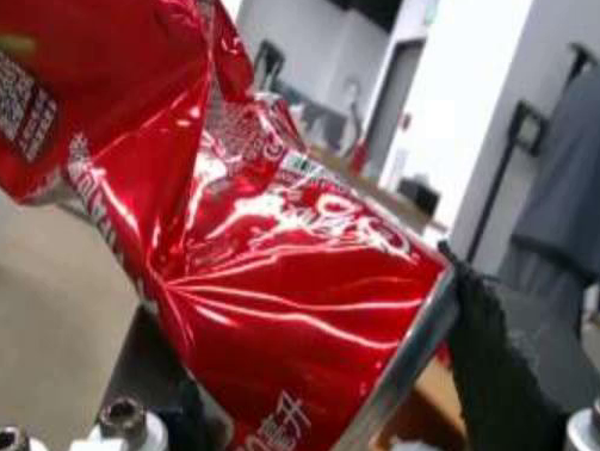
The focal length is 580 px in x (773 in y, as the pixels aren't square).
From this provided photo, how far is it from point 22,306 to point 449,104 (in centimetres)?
311.1

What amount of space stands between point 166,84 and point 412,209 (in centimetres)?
257.3

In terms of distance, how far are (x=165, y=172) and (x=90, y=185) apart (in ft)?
0.056

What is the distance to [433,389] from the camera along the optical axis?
4.816ft

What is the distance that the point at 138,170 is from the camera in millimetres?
119

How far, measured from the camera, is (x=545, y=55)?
3599mm

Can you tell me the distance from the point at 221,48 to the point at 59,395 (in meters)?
1.393

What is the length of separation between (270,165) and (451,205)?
3764mm

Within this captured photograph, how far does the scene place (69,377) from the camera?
4.831ft

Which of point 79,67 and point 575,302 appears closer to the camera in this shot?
point 79,67

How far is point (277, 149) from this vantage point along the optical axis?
0.404ft

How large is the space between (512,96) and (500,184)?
1.370 feet

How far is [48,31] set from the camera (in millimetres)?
122

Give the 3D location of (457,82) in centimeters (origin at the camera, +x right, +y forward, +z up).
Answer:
(106.0, 404.0, 71.0)

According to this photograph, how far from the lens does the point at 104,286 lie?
88.61 inches

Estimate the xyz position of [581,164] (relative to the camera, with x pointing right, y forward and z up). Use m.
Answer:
(1.026, 2.171, 0.163)

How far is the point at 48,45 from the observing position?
0.402 feet

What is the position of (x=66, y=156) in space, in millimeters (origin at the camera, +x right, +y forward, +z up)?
(-50, 125, 11)

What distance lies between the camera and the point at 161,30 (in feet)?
0.403
